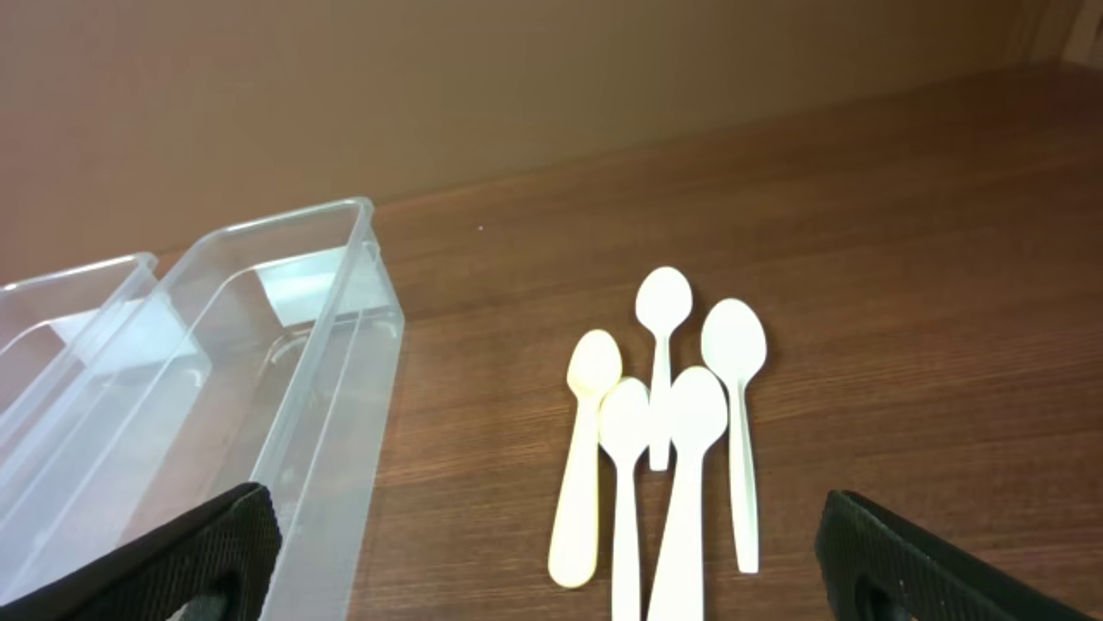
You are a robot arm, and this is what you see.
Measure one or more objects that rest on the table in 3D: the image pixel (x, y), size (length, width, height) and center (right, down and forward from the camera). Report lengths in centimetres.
1. white plastic spoon: [733, 337]; [15.5, 3.4, 1.7]; [9.6, 5.4, 29.3] cm

